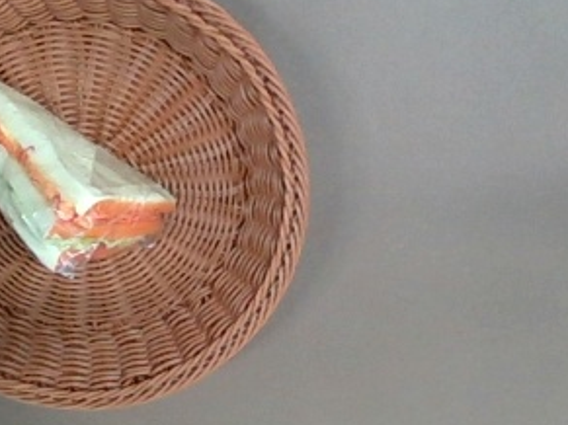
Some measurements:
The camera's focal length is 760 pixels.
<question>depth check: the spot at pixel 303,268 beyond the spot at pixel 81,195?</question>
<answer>Yes</answer>
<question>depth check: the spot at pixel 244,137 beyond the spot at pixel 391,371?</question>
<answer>No</answer>
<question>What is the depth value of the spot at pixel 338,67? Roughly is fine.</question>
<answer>52 cm</answer>
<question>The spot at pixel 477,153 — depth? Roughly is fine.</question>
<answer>54 cm</answer>
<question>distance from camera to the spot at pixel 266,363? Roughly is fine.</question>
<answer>57 cm</answer>
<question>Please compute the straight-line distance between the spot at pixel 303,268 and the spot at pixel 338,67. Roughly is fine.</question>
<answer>14 cm</answer>
